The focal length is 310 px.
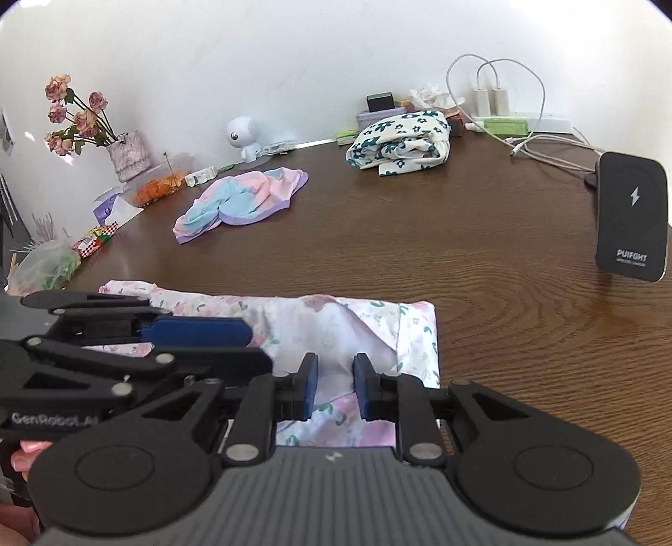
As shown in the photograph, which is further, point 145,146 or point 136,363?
point 145,146

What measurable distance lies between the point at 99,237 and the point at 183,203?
0.27 metres

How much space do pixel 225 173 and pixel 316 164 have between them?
0.34 m

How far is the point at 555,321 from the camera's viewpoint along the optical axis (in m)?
0.17

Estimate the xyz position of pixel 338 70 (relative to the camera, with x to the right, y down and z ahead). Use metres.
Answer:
(0.007, -0.478, 0.585)

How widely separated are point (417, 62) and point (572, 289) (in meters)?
0.58

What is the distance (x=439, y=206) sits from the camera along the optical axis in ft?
1.06

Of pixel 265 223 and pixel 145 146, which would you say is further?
pixel 145 146

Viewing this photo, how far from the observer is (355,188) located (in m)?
0.42

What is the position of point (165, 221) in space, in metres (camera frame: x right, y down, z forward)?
(-0.361, -0.133, 0.586)

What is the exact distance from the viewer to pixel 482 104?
1.632 ft

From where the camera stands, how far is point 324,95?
637mm

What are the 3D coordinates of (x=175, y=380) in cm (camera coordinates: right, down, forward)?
(-6.3, 3.8, 10.8)

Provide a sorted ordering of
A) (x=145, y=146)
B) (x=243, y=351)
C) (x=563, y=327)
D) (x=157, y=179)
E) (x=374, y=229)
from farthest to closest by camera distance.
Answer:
1. (x=145, y=146)
2. (x=157, y=179)
3. (x=374, y=229)
4. (x=563, y=327)
5. (x=243, y=351)

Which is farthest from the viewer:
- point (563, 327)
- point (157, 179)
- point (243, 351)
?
point (157, 179)

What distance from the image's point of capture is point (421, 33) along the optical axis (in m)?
0.47

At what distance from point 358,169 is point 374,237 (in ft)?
0.72

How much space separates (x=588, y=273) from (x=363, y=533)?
0.834 feet

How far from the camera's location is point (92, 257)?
60.0 cm

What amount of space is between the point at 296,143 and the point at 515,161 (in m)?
0.54

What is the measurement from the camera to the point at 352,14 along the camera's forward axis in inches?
19.03

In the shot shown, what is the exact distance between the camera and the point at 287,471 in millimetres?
50
